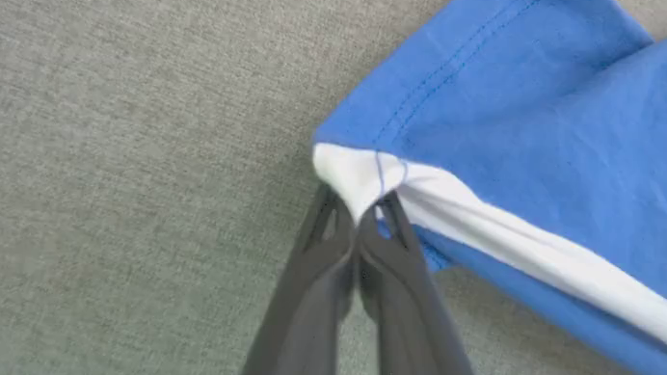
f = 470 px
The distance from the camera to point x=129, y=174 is 128 mm.
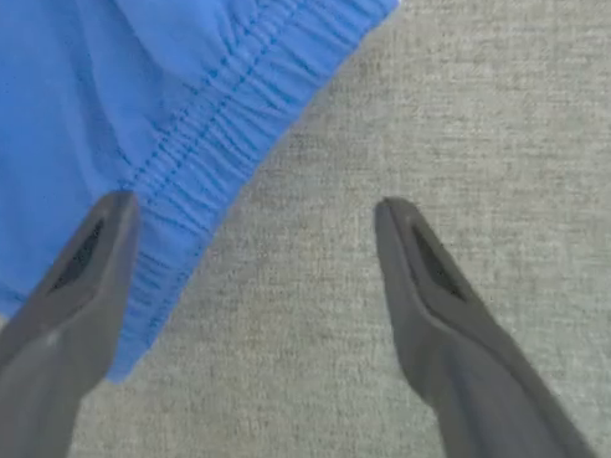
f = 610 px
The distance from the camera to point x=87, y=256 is 89 mm.
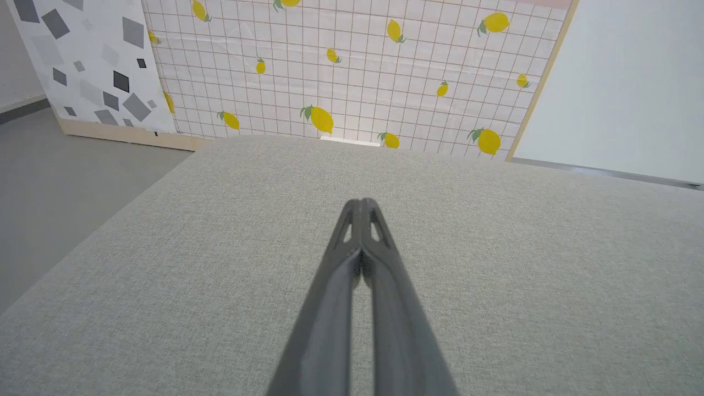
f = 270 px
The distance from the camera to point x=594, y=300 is 221 mm.
